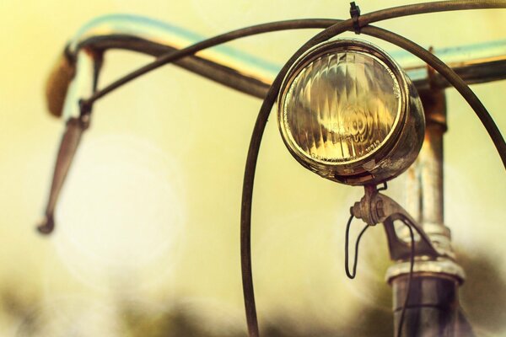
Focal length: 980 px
width of the headlight lens (millimeters): 67
camera-to-brake lever at (x=67, y=152) distance (millimeters): 689
depth of the headlight lens (millimeters): 481
the handlebar grip range from camera (millimeters): 749
